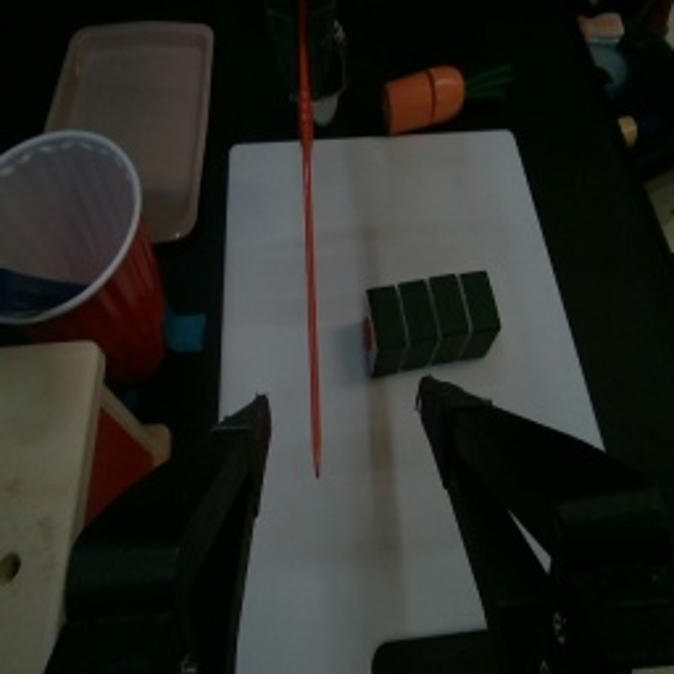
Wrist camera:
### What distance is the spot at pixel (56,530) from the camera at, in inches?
~6.9 inches.

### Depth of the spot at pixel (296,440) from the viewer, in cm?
~30.7 centimetres.

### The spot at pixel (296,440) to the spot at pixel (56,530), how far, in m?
~0.161 metres.

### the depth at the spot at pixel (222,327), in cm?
~33.9 centimetres.

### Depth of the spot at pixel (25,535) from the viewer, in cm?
~17.4 centimetres.

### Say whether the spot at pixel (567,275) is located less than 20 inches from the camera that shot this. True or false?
True.

